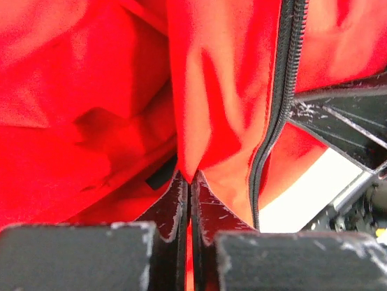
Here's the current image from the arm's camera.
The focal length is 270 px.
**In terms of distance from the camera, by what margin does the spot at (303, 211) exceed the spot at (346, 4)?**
~15.9 cm

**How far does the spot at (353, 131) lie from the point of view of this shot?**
~17.5 cm

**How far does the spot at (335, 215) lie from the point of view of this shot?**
~36.9 cm

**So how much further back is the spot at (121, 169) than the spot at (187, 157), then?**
~6.1 cm

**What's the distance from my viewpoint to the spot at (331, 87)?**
~17.7 cm

